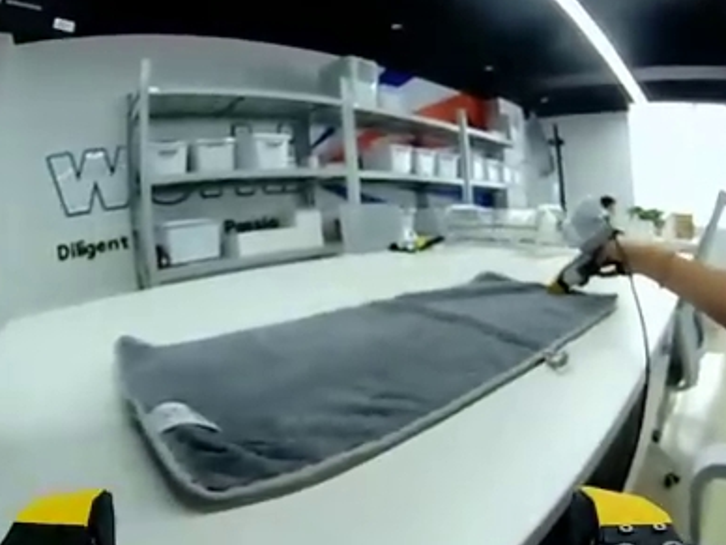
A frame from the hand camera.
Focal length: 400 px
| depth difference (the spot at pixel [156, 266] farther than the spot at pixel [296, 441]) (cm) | 186.4 |
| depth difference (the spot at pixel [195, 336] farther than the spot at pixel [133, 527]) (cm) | 36.7 |
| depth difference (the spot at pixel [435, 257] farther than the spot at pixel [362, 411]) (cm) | 107.7 |
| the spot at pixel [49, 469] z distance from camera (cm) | 18.9 |
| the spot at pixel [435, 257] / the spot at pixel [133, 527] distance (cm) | 127.2 |
